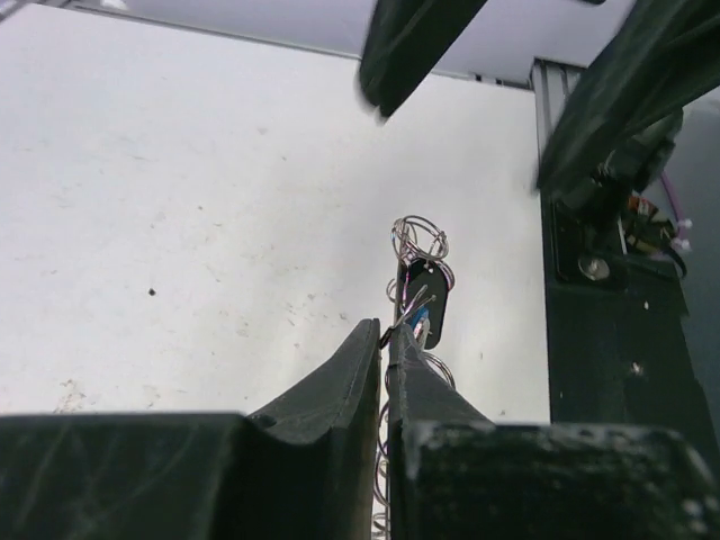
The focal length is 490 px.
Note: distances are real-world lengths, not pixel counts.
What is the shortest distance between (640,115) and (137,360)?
376mm

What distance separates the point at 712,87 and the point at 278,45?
0.650 meters

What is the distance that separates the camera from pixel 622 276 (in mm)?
449

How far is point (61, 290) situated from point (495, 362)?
364 millimetres

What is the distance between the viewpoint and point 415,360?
0.108 meters

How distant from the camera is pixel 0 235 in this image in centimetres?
45.6

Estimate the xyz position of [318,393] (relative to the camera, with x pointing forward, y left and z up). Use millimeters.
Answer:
(90, 7, -23)

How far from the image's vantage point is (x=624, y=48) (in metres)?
0.097

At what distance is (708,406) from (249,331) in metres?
0.381

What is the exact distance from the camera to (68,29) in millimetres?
676

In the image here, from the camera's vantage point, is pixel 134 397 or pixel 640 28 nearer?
pixel 640 28

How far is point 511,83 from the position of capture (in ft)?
2.302

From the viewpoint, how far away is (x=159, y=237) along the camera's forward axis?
46.2 centimetres

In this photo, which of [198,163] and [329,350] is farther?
[198,163]

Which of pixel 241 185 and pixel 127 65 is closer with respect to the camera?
pixel 241 185

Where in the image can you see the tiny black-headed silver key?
(428, 297)

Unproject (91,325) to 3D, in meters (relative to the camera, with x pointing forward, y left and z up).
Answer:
(0.404, 0.211, -0.044)

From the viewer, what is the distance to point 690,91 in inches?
4.81
